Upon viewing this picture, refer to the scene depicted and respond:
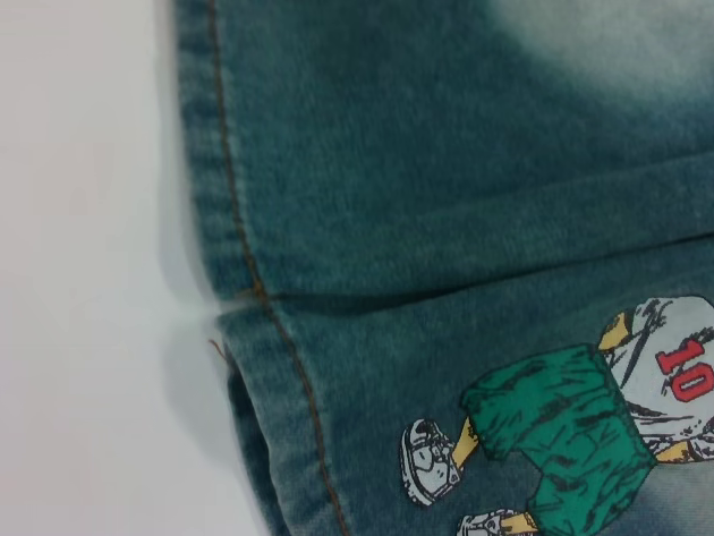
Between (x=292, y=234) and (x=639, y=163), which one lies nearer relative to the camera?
(x=292, y=234)

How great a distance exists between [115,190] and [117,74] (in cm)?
4.1

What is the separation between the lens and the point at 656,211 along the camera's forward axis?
25.6 cm

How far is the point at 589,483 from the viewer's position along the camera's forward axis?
0.773 ft

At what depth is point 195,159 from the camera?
0.229 meters

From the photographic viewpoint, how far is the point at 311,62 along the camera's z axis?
250mm

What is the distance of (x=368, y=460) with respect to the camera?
0.713 ft

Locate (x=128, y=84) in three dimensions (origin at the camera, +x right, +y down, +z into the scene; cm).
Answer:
(-7.6, -6.1, 23.1)

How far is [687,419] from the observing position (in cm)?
25.2

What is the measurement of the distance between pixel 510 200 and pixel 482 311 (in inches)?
1.83

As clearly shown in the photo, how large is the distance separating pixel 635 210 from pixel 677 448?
8.6 cm

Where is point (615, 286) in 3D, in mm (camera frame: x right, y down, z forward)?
(92, 6, 247)

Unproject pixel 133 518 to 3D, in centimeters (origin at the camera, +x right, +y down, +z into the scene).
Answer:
(-6.4, 7.2, 19.9)

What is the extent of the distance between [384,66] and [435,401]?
0.124 metres

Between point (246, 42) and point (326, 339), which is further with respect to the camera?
point (246, 42)

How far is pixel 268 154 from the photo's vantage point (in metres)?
0.235

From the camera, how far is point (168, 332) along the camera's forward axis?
214 mm

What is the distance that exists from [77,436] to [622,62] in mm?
246

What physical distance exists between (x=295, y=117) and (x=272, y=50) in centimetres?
2.7

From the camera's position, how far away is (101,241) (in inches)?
8.50
